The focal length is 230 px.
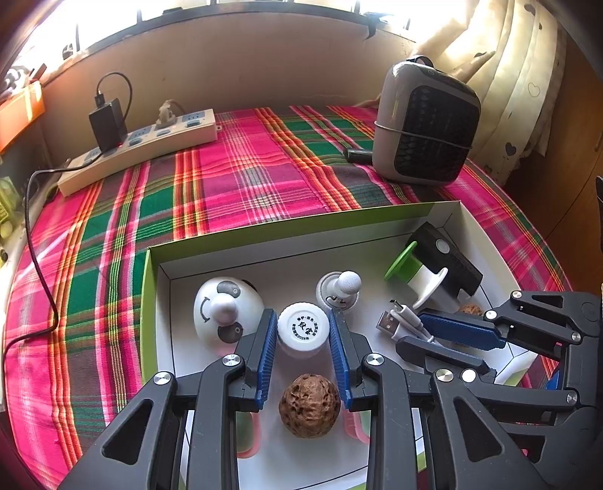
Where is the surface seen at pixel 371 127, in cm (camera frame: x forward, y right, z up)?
(32.8, 11.5, 21.1)

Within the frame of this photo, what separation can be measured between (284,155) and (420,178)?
5.90 inches

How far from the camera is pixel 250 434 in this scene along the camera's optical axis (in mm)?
89

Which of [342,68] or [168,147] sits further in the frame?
[342,68]

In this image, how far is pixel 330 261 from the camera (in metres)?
0.156

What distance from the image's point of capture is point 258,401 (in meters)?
0.065

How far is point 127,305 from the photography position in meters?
0.123

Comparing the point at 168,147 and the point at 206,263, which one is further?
the point at 168,147

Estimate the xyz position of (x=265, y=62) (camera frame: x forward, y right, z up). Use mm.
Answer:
(309, -64, 350)

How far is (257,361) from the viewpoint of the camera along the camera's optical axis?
7.7 centimetres

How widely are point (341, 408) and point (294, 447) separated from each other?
0.107 feet

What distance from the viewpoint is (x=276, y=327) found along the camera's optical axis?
0.112 metres

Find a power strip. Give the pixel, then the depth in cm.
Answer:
(143,147), 21.5 cm

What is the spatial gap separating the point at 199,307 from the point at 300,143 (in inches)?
9.07

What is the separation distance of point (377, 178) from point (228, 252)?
17.3 centimetres

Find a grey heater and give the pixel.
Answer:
(430, 124)

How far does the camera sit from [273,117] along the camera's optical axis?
1.031 ft

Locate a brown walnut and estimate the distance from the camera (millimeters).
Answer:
(309,405), 80 millimeters

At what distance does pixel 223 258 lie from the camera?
0.137 meters

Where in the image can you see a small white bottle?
(303, 330)

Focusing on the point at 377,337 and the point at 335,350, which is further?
the point at 377,337
